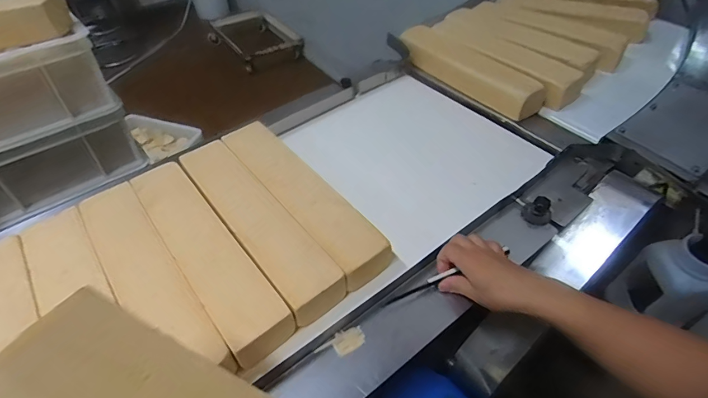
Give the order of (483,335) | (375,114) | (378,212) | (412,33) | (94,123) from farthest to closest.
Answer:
(378,212)
(375,114)
(412,33)
(94,123)
(483,335)

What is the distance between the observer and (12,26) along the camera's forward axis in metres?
0.64

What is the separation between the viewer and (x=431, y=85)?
0.89 metres

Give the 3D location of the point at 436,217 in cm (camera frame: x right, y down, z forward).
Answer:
(21.7, 4.8, 106.8)

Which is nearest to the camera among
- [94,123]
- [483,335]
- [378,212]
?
[483,335]

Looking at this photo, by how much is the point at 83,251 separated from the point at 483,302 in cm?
52.4

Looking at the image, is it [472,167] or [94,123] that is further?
[472,167]

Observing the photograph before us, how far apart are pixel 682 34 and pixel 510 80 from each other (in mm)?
850

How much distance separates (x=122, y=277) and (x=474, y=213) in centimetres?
74.9

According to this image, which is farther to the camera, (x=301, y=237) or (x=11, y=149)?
(x=11, y=149)

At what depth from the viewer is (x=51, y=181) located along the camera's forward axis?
2.599 feet

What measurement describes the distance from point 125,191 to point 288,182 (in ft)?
0.82

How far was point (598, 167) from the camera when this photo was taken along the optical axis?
69.0 cm

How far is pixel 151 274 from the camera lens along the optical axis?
20.37 inches

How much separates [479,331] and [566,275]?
164 millimetres

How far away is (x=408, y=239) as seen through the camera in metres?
1.14

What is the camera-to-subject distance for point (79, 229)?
0.57m

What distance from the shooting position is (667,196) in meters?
0.66

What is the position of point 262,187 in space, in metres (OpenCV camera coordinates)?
(-0.138, -0.018, 0.616)

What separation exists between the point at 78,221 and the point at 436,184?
0.75 meters

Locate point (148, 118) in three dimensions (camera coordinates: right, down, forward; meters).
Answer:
(-0.916, -0.357, 1.815)

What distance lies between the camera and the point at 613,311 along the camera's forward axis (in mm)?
431

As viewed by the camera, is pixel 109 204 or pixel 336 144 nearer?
pixel 109 204
